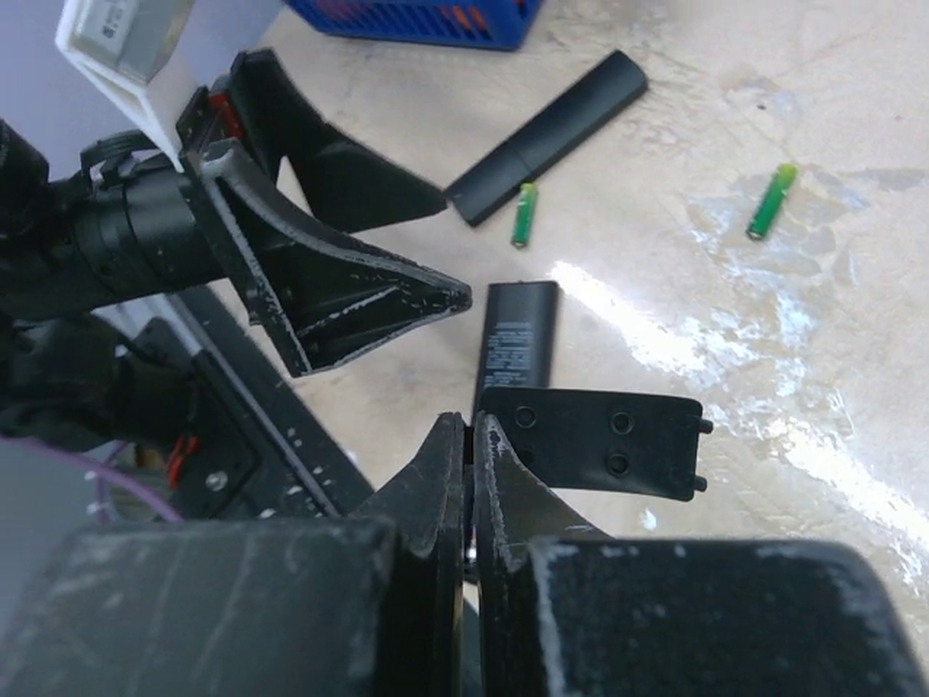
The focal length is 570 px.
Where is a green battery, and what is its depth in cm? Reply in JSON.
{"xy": [781, 180], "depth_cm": 31.2}
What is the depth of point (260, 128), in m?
0.27
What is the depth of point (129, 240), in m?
0.24
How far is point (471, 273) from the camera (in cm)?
39.3
